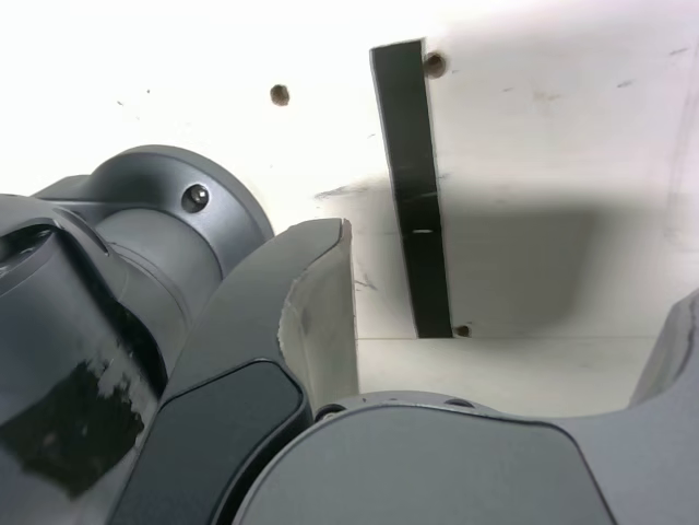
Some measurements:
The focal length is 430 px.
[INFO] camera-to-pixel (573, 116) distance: 161 millimeters
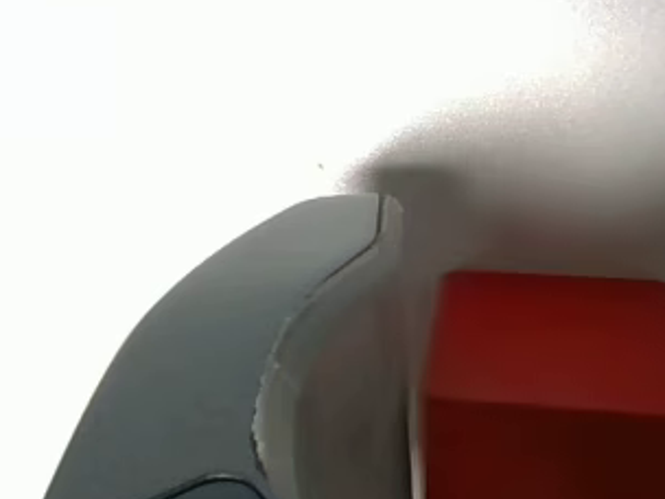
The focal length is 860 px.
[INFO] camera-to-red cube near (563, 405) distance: 115 millimeters
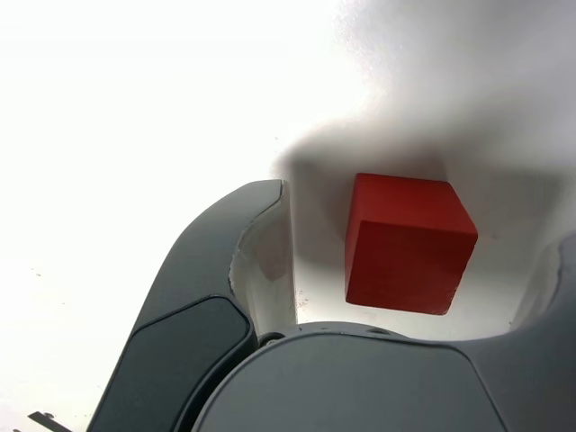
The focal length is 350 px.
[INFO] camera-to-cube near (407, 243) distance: 125 millimeters
